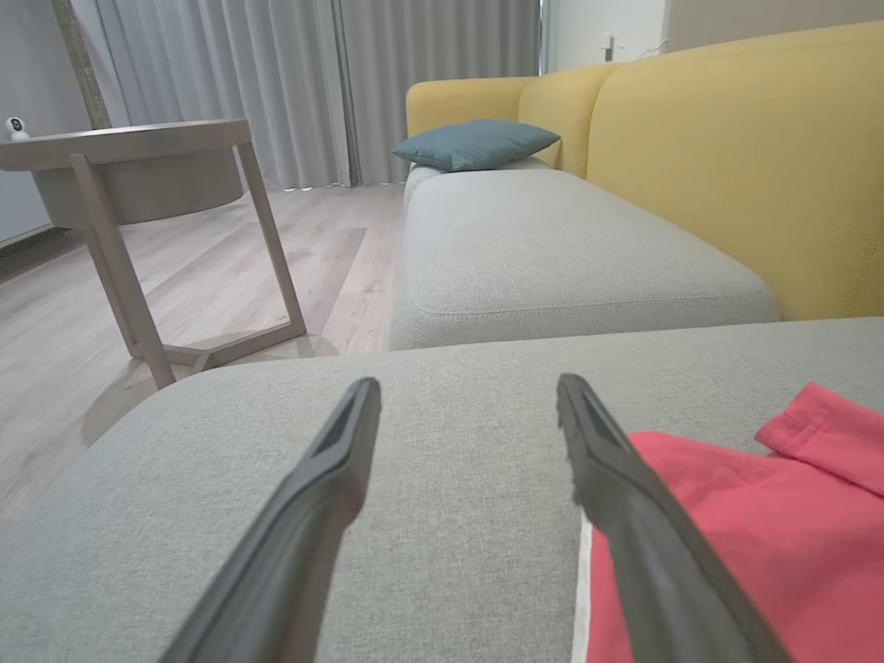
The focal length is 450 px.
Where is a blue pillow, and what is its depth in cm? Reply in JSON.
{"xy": [480, 144], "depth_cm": 159.6}
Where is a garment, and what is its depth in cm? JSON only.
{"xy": [877, 528], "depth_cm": 17.9}
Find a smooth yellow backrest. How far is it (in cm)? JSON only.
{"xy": [840, 148], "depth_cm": 57.2}
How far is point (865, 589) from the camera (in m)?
0.161
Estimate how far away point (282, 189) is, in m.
3.535
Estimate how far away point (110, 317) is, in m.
1.481
